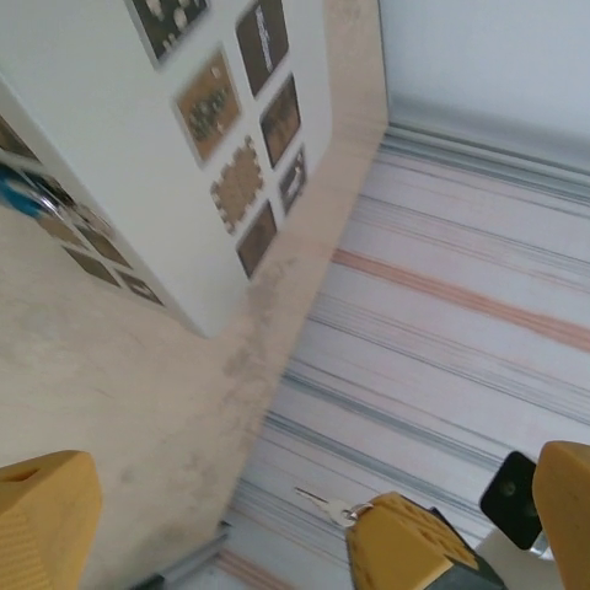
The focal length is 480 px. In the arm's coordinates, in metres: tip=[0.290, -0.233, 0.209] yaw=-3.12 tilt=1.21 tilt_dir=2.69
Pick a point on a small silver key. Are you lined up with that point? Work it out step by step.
Small silver key: pixel (343, 513)
Going straight down, the gripper lands: left of the picture
Gap right in the picture ≈ 0.029 m
Gap up in the picture ≈ -0.139 m
Picture right, in the arm's axes = (cos(yaw), sin(yaw)) = (cos(-3.12), sin(-3.12)) = (-1.000, -0.022)
Picture up, in the arm's axes = (-sin(yaw), cos(yaw)) = (0.022, -1.000)
Move = gap right · picture right + gap up · picture up = 0.029 · (-1.000, -0.022) + (-0.139) · (0.022, -1.000) = (-0.032, 0.138) m
Goal = tip + move = (0.290, -0.233) + (-0.032, 0.138) = (0.258, -0.095) m
Length of the move = √((-0.032)² + 0.138²) = 0.142 m
Lined up (within 0.02 m)? 0.142 ≥ 0.02, so no
